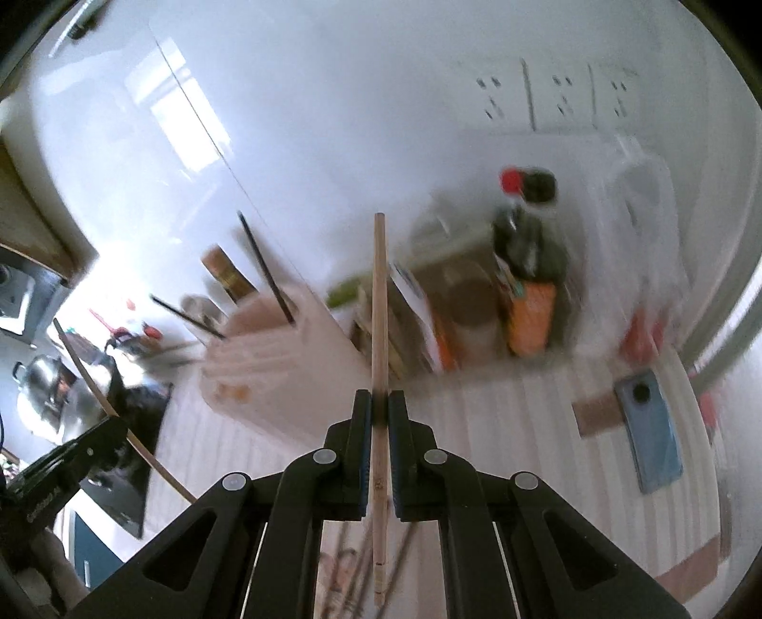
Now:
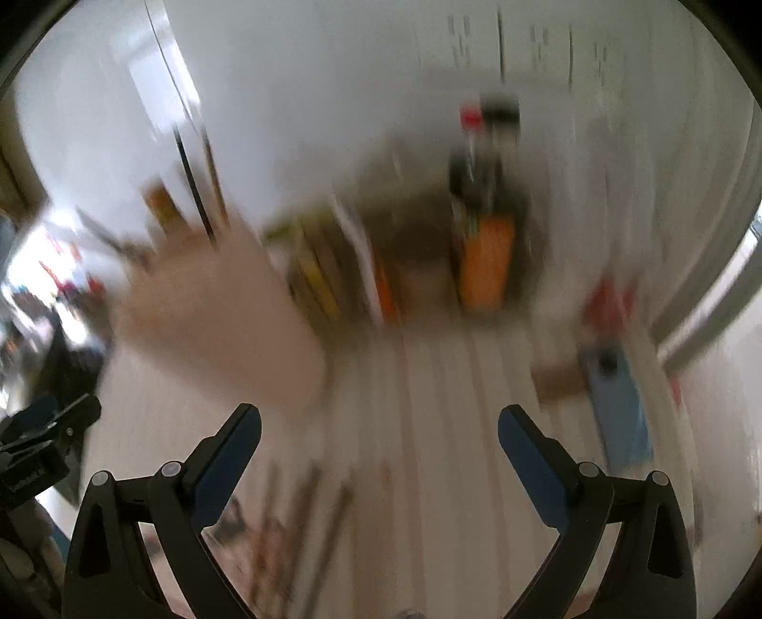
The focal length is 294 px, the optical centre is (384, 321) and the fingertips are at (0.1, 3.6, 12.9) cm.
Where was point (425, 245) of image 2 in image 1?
[475, 300]
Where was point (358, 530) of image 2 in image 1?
[422, 553]
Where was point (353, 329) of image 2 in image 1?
[415, 380]
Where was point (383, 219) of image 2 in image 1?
[436, 278]
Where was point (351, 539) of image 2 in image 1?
[416, 560]
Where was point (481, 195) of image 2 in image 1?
[525, 259]
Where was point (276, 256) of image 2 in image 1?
[339, 316]
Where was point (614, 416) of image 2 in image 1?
[646, 439]
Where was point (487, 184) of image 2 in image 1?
[530, 249]
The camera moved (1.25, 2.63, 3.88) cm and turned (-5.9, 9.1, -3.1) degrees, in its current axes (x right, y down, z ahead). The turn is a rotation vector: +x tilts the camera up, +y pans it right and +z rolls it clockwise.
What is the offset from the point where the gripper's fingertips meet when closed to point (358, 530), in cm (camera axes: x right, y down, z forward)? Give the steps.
Match in image 1: (422, 553)
Lens distortion: too large to triangulate
Estimated depth ≈ 19.4 cm
Right of the camera ≈ -2.1 cm
Down from the camera ≈ 17.0 cm
Offset = (right, down, depth) - fingertips = (-2.1, 17.0, 19.4) - (0.1, 3.6, 12.9) = (-2.2, 13.4, 6.5) cm
Would closing now pinch that exact spot? no
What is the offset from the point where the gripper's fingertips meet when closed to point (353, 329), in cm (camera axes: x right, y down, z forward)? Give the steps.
Match in image 1: (415, 380)
Lens distortion: too large to triangulate
Estimated depth ≈ 32.3 cm
Right of the camera = (x - centre x) · depth / focal length = (353 - 384) · 32.3 / 294 = -3.4 cm
Down from the camera = (y - centre y) · depth / focal length = (329 - 321) · 32.3 / 294 = 0.9 cm
Offset = (right, down, depth) - fingertips = (-3.4, 0.9, 32.3) - (0.1, 3.6, 12.9) = (-3.5, -2.7, 19.4) cm
Would closing now pinch that exact spot? no
